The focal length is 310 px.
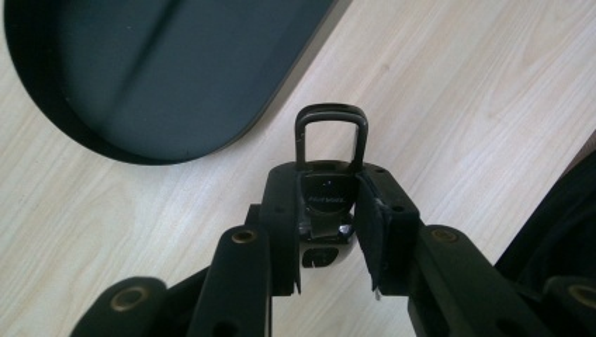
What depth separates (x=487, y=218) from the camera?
0.722 ft

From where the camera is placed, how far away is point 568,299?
0.180 ft

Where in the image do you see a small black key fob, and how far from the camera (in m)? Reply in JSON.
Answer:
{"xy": [326, 197], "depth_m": 0.104}

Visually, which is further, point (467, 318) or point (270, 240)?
point (270, 240)

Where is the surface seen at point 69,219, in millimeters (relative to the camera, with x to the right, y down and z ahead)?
(-155, 35, 206)

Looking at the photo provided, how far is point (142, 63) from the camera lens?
0.198m

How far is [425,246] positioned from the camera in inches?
2.71

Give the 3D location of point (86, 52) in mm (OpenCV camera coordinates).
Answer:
(-137, -75, 196)

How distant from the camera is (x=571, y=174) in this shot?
28.2cm

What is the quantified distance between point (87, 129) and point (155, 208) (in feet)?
0.217

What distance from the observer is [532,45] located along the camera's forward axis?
0.693 feet

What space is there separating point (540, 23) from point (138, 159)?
0.945 feet

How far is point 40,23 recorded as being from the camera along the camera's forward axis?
0.605ft

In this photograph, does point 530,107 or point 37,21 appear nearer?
point 37,21

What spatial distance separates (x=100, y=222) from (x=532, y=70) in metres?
0.318

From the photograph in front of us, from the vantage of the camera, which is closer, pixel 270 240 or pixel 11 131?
pixel 270 240

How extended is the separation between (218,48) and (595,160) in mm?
343

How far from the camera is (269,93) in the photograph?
0.205 metres
